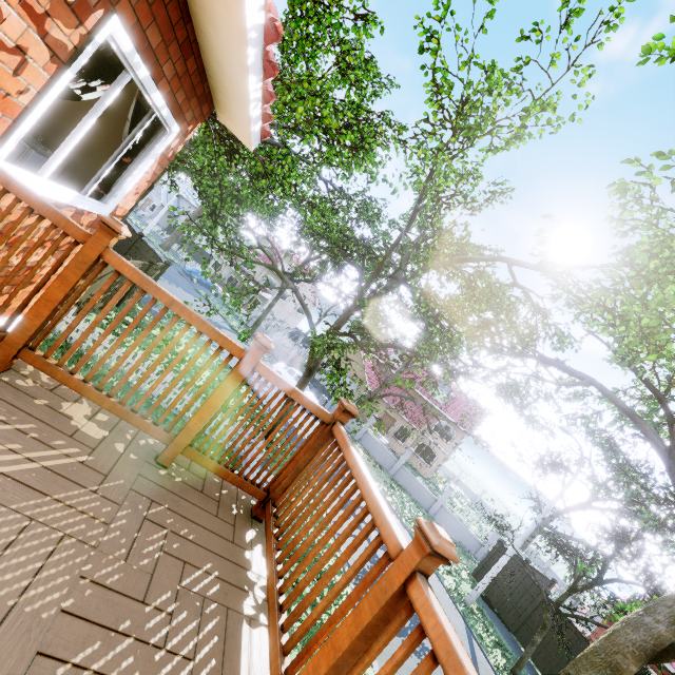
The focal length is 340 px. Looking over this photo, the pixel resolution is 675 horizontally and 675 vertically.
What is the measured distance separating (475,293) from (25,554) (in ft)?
49.8

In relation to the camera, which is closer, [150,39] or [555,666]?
[150,39]

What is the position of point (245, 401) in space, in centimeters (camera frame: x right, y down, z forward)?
(-434, 300, 1588)

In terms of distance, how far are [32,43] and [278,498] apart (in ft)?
10.5

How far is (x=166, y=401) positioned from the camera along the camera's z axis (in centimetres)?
1043

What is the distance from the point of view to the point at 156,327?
1595 centimetres

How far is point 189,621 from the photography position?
1.54m

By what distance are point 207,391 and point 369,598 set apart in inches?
533

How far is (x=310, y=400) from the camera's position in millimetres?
2428

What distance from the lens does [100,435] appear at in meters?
2.10

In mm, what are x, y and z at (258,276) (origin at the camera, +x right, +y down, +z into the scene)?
(-9698, -7485, 41656)

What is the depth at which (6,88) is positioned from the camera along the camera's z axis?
202 cm

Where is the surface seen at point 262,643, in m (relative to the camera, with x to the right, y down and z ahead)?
(-0.38, 1.54, 1.70)

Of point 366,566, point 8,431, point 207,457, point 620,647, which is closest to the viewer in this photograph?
point 8,431

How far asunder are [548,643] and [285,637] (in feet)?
65.0

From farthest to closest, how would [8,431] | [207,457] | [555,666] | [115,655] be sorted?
1. [555,666]
2. [207,457]
3. [8,431]
4. [115,655]

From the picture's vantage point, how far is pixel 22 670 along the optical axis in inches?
41.3

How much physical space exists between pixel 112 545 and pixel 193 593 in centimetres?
46

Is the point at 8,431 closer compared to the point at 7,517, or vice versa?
the point at 7,517

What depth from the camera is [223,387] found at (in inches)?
88.7

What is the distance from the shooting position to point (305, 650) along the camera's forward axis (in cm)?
142

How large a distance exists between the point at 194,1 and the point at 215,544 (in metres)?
3.96

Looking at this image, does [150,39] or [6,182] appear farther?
[150,39]
